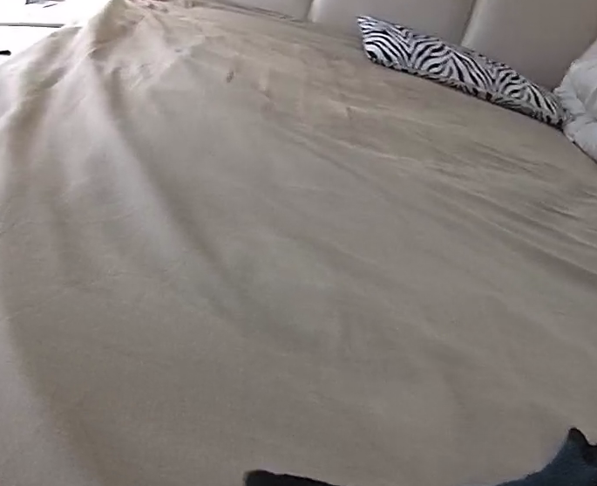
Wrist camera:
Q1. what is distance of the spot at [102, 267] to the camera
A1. Approximately 29 cm.

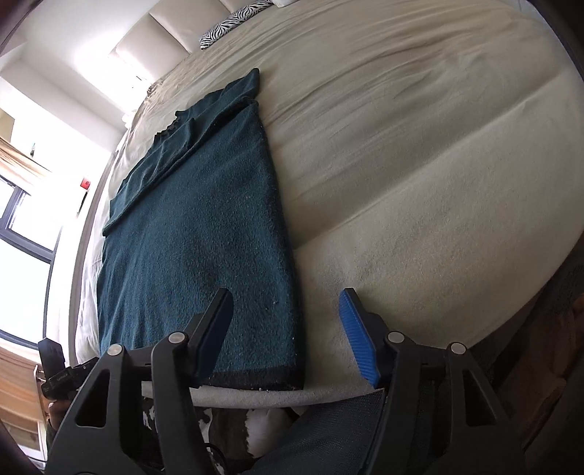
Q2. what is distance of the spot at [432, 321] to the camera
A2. Approximately 12 cm.

